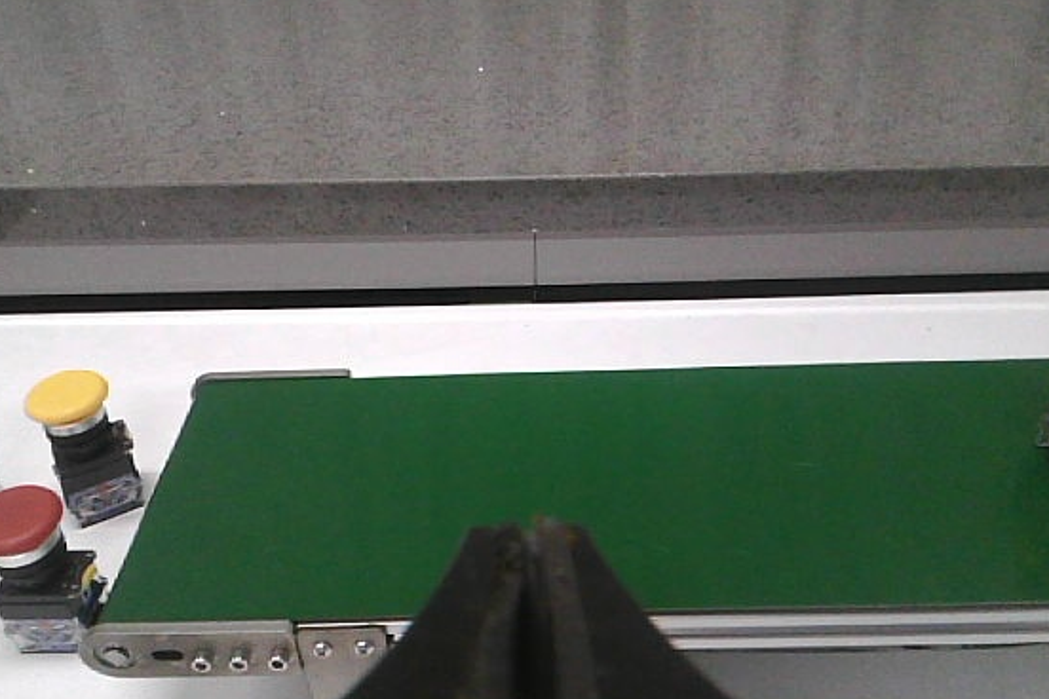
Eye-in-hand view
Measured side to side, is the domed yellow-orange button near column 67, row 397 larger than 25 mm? Yes
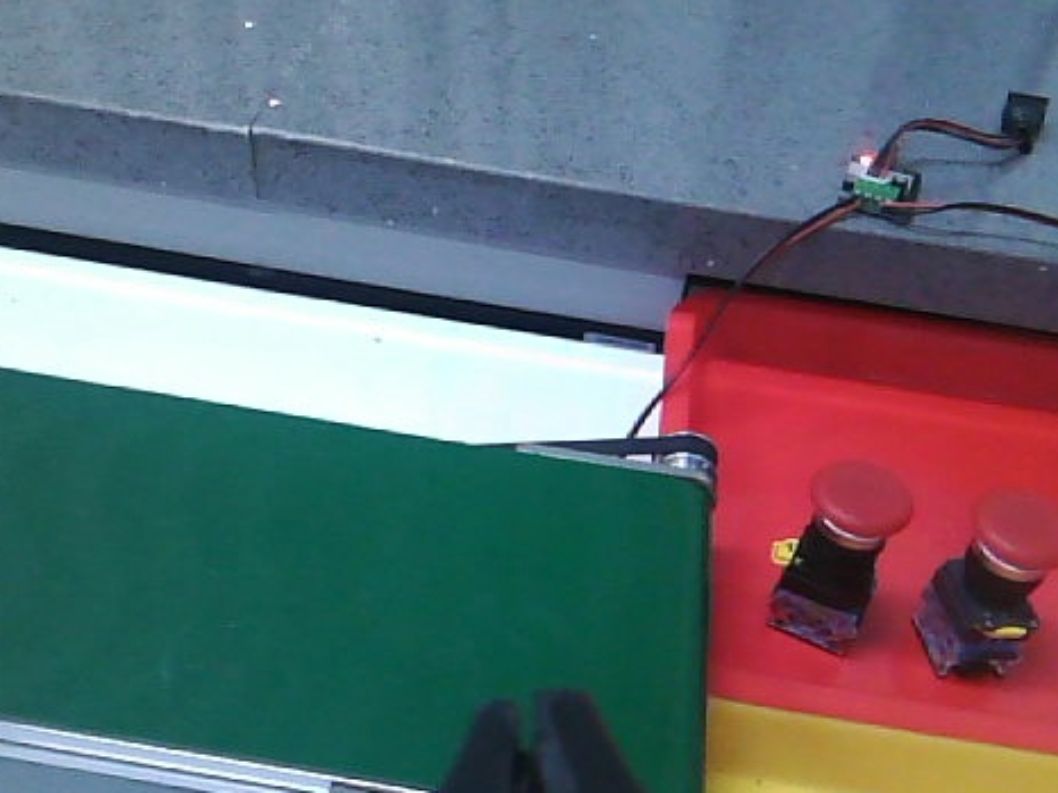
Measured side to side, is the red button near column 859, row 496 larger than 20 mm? Yes
